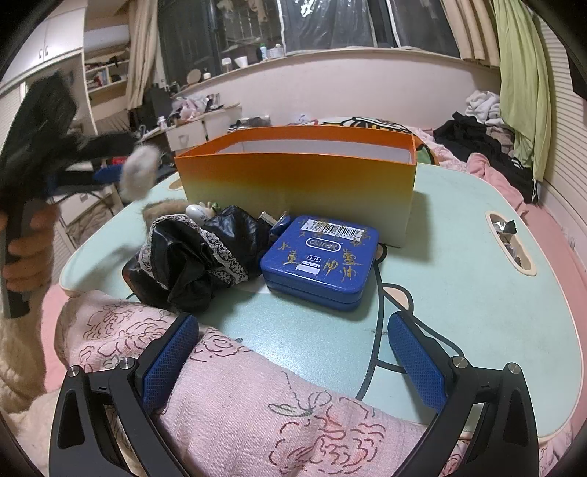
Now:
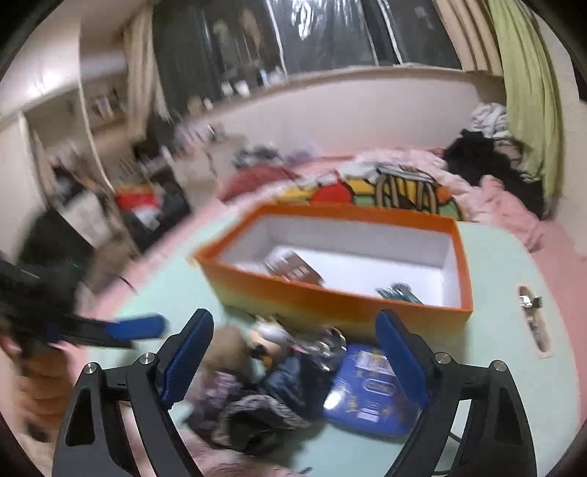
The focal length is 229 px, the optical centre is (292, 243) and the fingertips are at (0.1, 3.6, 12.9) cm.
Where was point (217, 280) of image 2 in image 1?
[189, 174]
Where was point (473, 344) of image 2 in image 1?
[439, 240]
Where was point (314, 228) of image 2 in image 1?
[284, 146]
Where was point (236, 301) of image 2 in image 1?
[203, 193]
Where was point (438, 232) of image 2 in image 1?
[396, 148]
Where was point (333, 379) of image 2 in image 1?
[276, 238]
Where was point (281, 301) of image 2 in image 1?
[242, 181]
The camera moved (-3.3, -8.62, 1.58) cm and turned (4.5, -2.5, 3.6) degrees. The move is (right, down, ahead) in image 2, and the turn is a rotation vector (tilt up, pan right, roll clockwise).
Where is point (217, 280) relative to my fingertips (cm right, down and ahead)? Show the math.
Match in image 1: (189, 174)
Lens distortion: too large to triangulate
Estimated depth ~ 21.3 cm
Right of the camera ~ -7.4 cm
Down from the camera ~ 3.6 cm
From the fingertips = (right, down, depth) - fingertips = (-7.4, 3.6, 21.3) - (0.1, 3.6, 12.9) = (-7.5, 0.0, 8.4) cm
Would the fingertips close on that exact spot? no
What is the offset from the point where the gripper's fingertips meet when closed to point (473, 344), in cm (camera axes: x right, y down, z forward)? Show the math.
Match in image 1: (439, 240)
Lens distortion: too large to triangulate
Estimated depth ~ 13.8 cm
Right of the camera ~ 15.9 cm
Down from the camera ~ 8.9 cm
From the fingertips = (right, down, depth) - fingertips = (15.9, 8.9, 13.8) - (0.1, 3.6, 12.9) = (15.8, 5.3, 0.9) cm
Would the fingertips close on that exact spot? no
